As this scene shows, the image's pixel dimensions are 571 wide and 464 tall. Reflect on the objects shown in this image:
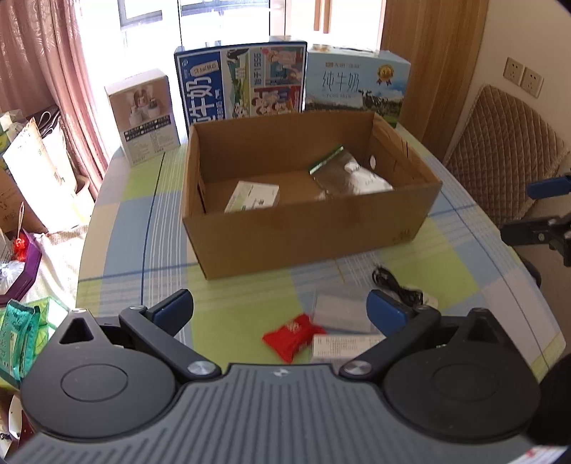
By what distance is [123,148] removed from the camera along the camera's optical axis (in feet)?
1.499

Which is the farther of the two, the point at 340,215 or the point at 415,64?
the point at 415,64

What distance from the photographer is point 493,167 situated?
0.734 meters

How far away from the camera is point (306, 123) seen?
42.5cm

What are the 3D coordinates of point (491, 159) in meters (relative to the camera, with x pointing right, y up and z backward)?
(0.752, 0.256, -0.735)

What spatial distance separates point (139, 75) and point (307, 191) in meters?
0.424

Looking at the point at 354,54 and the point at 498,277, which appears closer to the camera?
the point at 498,277

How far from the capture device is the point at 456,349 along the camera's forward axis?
6.0 centimetres

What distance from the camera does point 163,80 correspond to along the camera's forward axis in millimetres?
414

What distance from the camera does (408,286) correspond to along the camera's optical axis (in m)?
0.360

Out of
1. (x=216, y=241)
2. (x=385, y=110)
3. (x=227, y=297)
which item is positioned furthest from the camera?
(x=385, y=110)

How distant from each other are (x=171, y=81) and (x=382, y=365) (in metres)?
0.542

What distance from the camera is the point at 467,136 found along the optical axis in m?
0.815

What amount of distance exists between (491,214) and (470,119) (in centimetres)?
37.0

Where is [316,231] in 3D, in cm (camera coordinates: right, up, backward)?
(3.6, -0.3, -31.1)

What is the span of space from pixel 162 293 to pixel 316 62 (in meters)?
0.529

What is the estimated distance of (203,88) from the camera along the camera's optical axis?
458 mm

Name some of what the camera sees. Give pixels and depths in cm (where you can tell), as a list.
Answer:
- coiled black cable (396,286)
- quilted chair (500,161): 69.9 cm
- white-green medicine carton (253,196): 40.1 cm
- silver foil pouch (343,175): 43.3 cm
- clear sachet (339,311)
- red packet (293,336): 28.8 cm
